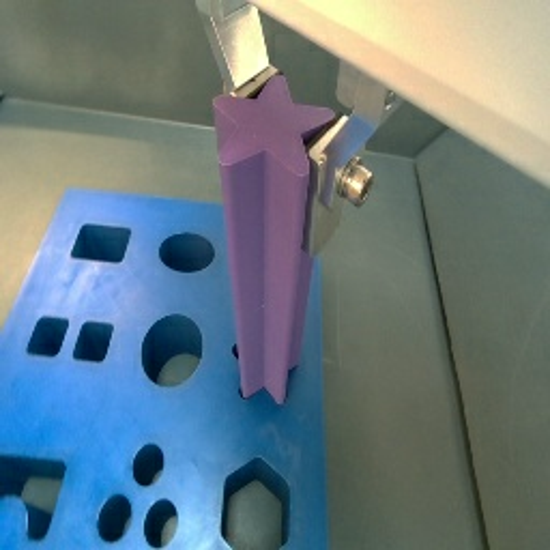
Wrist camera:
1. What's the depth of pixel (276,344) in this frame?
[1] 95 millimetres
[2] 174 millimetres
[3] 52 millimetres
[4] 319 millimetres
2
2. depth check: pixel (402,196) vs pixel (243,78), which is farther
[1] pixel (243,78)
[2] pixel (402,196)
2
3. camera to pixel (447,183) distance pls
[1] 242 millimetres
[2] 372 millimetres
2
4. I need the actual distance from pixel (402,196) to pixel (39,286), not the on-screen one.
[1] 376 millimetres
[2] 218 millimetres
1
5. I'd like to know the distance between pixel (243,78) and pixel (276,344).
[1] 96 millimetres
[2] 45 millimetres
1
